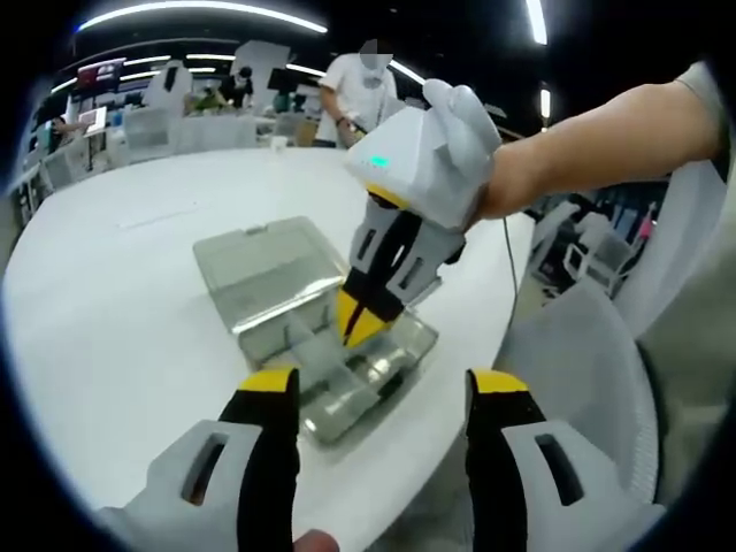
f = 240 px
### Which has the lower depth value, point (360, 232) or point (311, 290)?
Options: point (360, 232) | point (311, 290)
point (360, 232)

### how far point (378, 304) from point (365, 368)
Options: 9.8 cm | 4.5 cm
9.8 cm

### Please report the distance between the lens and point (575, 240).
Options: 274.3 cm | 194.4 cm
194.4 cm

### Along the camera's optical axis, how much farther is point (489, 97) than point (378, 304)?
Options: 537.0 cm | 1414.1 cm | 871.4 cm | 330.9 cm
330.9 cm

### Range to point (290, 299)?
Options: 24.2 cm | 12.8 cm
24.2 cm

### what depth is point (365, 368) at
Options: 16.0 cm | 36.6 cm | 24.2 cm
24.2 cm

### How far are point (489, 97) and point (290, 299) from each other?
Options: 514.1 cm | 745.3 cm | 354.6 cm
514.1 cm

